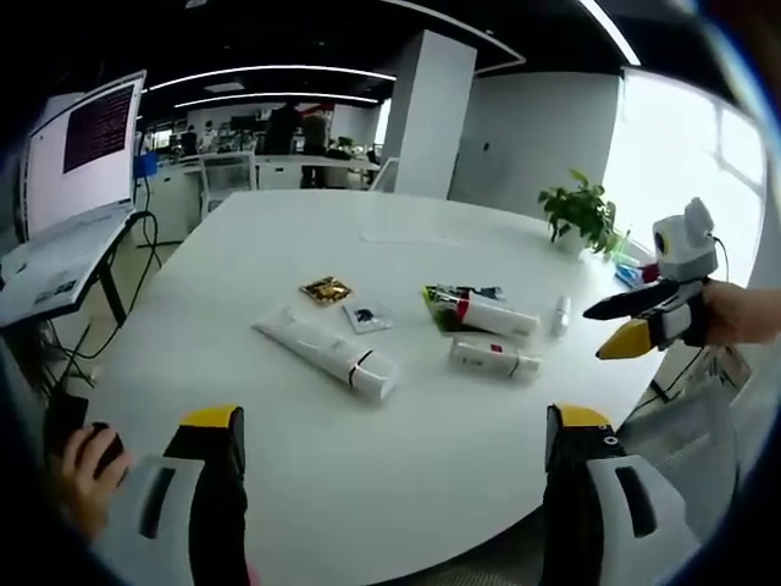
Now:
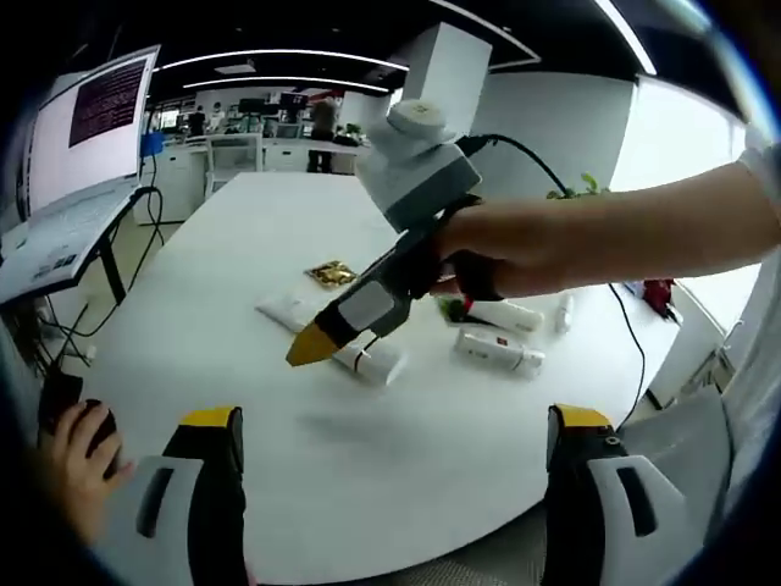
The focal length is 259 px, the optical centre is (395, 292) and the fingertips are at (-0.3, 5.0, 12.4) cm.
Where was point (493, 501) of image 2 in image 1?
[494, 506]
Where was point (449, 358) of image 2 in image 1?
[444, 367]
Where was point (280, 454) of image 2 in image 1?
[280, 467]
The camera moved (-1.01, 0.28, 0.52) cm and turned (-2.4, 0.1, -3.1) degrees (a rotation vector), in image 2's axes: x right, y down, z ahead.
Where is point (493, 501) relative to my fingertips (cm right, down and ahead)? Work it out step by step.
Same point in image 1: (494, 506)
Lens distortion: too large to triangulate
Depth by eye ≈ 15.5 cm
Right of the camera ≈ 8.4 cm
Down from the camera ≈ 17.9 cm
Offset = (right, down, depth) − fingertips = (8.4, 17.9, 15.5) − (-0.3, 5.0, 12.4) = (8.7, 12.9, 3.1) cm
Would the fingertips close on that exact spot? no
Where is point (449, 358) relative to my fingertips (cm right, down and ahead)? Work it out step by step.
Same point in image 1: (444, 367)
Lens distortion: small
With the camera's turn undone = (444, 367) rotated by (2.4, -0.1, 3.1) degrees = (439, 358)
Disparity in x = 439 − 449 = -10 px
Pixels from centre = 439 − 395 = 44 px
Depth = (focal length × move right − pixels from centre × move ahead) ÷ disparity = (259 × (-1.01) − 44 × 0.52) ÷ (-10) = (-261.59 − 22.88) ÷ (-10) = -284.47 ÷ (-10) = 28.4 cm
Right of the camera ≈ 6.2 cm
Down from the camera ≈ 7.5 cm
Offset = (right, down, depth) − fingertips = (6.2, 7.5, 28.4) − (-0.3, 5.0, 12.4) = (6.5, 2.5, 16.0) cm
Would the fingertips close on that exact spot? no
